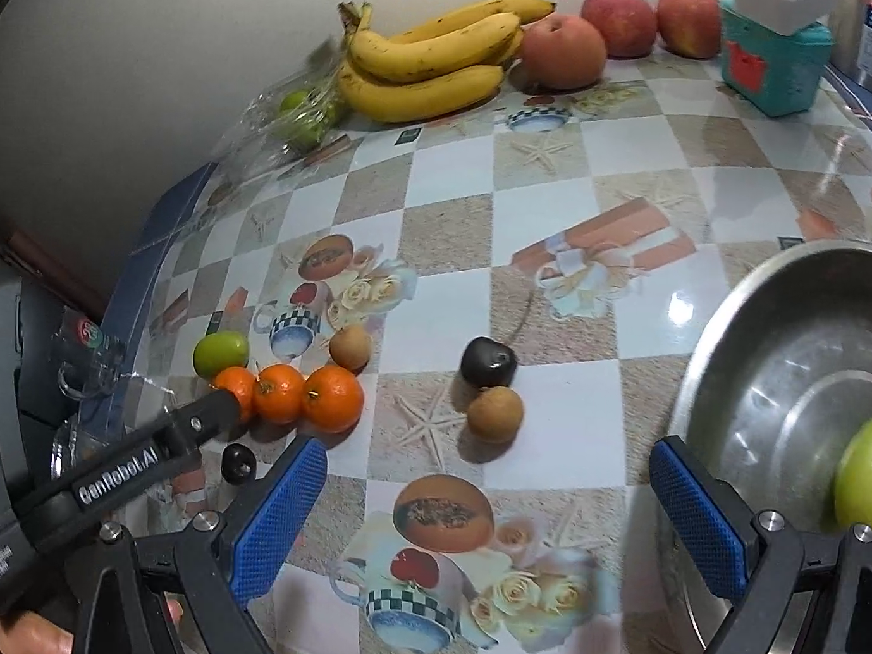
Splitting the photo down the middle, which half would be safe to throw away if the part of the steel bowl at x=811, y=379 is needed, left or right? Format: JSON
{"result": "left"}
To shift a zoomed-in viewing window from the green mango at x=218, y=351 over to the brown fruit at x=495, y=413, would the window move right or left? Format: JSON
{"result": "right"}
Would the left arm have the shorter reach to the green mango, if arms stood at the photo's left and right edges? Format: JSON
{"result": "yes"}
